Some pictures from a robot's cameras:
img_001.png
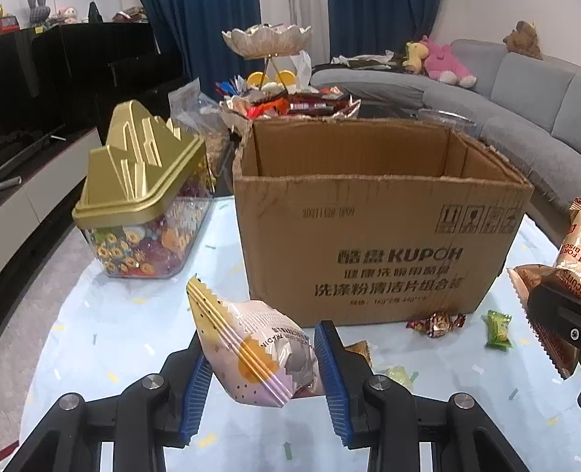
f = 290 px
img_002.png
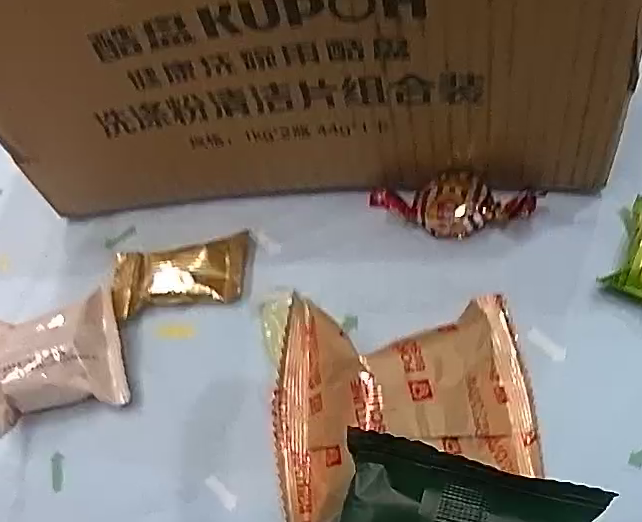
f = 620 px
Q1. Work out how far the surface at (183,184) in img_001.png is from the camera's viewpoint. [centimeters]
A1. 33.1 cm, roughly.

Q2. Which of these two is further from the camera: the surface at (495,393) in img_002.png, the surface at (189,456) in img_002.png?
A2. The surface at (189,456) in img_002.png is the more distant one.

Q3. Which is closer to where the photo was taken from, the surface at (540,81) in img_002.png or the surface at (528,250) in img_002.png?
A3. That's the surface at (540,81) in img_002.png.

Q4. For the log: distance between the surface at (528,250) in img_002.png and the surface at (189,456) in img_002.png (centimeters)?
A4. It comes to 13.8 cm.

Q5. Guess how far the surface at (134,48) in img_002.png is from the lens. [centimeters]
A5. 18.5 cm, roughly.

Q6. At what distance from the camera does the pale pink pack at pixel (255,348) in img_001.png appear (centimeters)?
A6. The pale pink pack at pixel (255,348) in img_001.png sits about 7.9 cm away.

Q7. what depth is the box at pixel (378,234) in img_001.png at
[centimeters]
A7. 19.3 cm, roughly.

